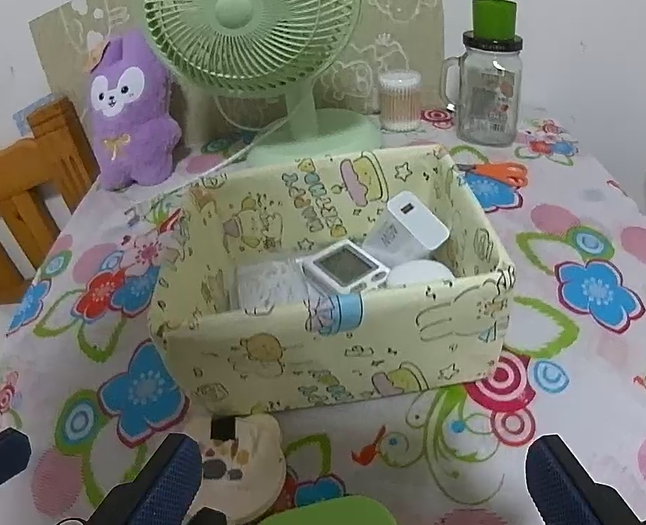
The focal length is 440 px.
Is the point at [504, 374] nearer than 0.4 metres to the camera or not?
yes
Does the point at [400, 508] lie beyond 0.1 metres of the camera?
yes
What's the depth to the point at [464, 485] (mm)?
Somewhere near 217 millimetres.
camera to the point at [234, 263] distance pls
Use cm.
Somewhere near 36.4 centimetres.
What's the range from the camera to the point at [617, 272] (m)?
I'd say 0.323 metres.
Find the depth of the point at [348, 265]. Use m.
It's 0.329 metres away.
